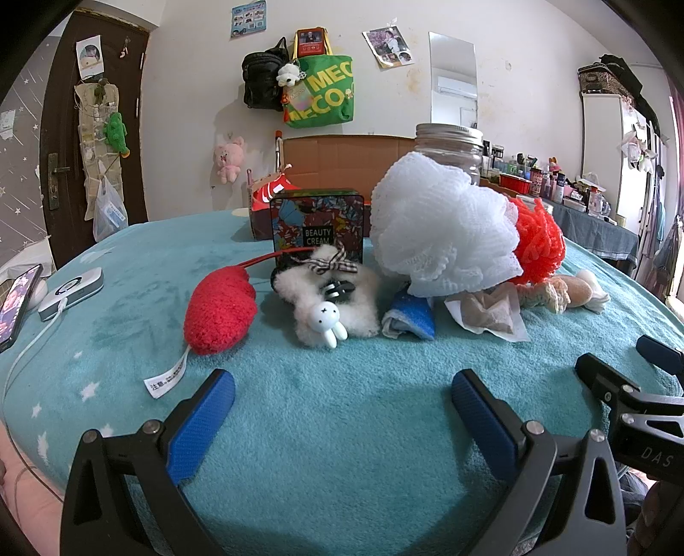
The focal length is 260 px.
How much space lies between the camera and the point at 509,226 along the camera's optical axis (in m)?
0.114

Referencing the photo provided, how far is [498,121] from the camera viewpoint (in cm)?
110.3

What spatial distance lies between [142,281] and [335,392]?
22.9 centimetres

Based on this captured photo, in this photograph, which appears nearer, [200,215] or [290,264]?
[290,264]

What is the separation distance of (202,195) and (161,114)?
64.4 centimetres

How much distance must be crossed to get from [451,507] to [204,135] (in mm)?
1654

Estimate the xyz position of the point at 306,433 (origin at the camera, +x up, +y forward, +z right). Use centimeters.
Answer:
(-5.3, 9.1, -1.4)

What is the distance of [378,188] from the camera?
0.142 m

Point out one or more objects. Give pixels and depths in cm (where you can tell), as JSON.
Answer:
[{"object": "bunny charm", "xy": [324, 317], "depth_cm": 12.6}, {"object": "teal blanket", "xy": [342, 406], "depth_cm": 10.2}, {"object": "phone", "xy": [17, 304]}, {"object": "charger", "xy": [71, 293]}, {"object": "blue sponge", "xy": [413, 314], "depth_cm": 13.8}, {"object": "white mesh loofah", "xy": [440, 231]}]

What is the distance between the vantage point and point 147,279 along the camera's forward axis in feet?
0.696

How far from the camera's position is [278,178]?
0.417 metres

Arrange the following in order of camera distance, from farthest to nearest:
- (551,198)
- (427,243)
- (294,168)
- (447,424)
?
(551,198) → (294,168) → (427,243) → (447,424)

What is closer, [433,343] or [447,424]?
[447,424]

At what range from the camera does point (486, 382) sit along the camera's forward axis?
109mm

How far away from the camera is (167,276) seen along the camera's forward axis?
21.6cm

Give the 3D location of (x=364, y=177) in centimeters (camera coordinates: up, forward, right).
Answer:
(24.4, 49.6, 4.5)

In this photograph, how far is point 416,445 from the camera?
0.085 metres

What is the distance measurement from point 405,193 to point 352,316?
0.233 feet
